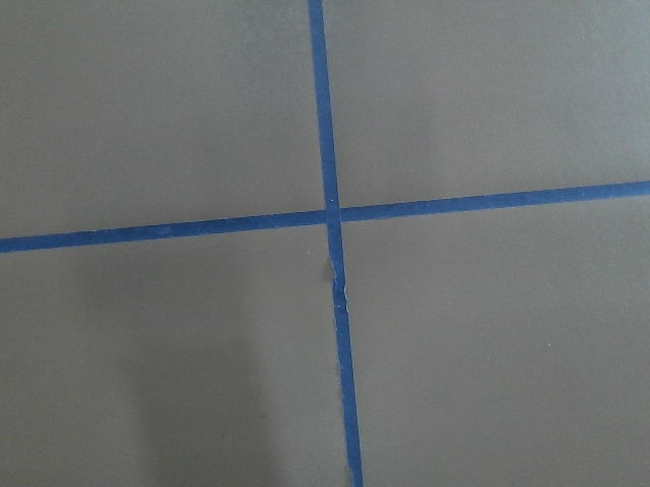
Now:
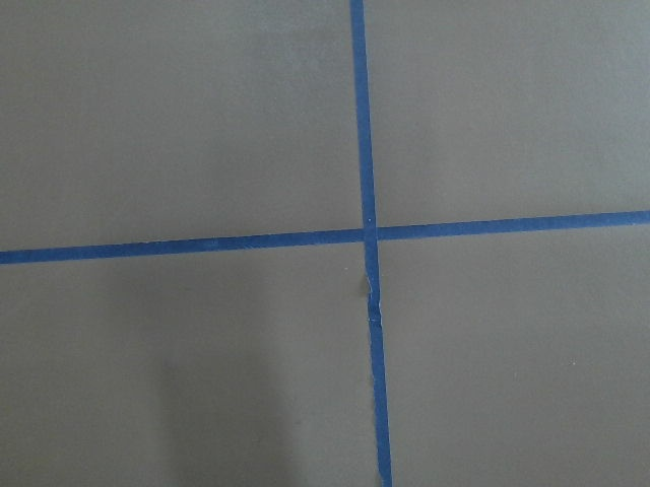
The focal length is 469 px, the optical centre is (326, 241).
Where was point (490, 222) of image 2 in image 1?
[459, 199]
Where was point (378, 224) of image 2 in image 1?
[341, 205]
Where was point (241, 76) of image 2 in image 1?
[189, 49]
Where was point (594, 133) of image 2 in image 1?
[568, 102]
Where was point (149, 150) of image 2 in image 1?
[93, 132]
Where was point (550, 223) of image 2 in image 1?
[523, 199]
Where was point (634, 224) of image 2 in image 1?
[610, 198]
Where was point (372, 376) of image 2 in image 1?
[338, 365]
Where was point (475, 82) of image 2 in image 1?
[441, 50]
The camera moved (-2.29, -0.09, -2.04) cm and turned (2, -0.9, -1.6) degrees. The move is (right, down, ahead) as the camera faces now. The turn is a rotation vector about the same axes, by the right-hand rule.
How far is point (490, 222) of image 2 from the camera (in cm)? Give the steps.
Same point in image 1: (459, 199)
Lens distortion: small
Corrected for the turn = (459, 199) rotated by (-2, 0.9, 1.6) degrees = (468, 219)
Parallax in x = 468 - 490 = -22 px
Pixels from centre = 468 - 326 = 142 px
Depth = (focal length * move right - pixels from centre * move ahead) / parallax = (469 * (-2.29) - 142 * (-2.04)) / (-22) = (-1074.01 - (-289.68)) / (-22) = -784.33 / (-22) = 35.7 cm
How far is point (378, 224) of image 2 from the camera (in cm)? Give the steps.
Same point in image 1: (341, 205)
Lens distortion: small
Corrected for the turn = (341, 205) rotated by (-2, 0.9, 1.6) degrees = (349, 222)
Parallax in x = 349 - 378 = -29 px
Pixels from centre = 349 - 326 = 23 px
Depth = (focal length * move right - pixels from centre * move ahead) / parallax = (469 * (-2.29) - 23 * (-2.04)) / (-29) = (-1074.01 - (-46.92)) / (-29) = -1027.09 / (-29) = 35.4 cm
